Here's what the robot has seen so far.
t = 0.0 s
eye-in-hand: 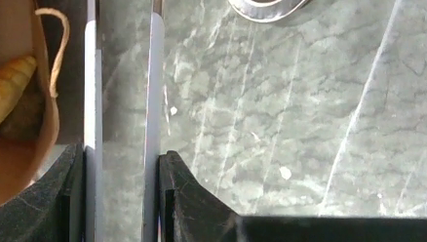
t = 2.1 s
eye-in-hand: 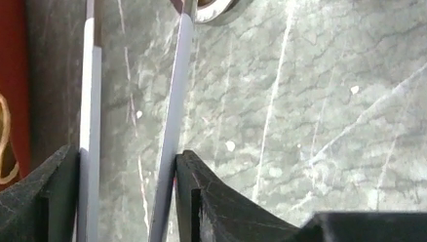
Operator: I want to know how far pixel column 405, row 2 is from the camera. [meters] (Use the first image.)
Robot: That's 0.192 m.
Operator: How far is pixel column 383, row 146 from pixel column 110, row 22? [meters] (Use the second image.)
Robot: Roughly 0.273 m.
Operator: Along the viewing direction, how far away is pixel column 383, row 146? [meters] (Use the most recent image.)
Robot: Approximately 0.228 m.
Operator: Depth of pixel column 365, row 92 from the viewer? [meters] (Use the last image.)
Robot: About 0.231 m from the camera.
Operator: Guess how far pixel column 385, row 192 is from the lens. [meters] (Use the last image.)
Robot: Approximately 0.230 m.
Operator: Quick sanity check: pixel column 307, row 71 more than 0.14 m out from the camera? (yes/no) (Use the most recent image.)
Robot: yes
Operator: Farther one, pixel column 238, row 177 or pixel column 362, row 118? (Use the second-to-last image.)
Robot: Pixel column 238, row 177 is further away.
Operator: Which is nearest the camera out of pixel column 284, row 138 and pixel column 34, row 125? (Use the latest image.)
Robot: Should be pixel column 284, row 138.
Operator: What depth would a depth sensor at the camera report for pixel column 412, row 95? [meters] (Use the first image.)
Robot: It's 0.197 m away.
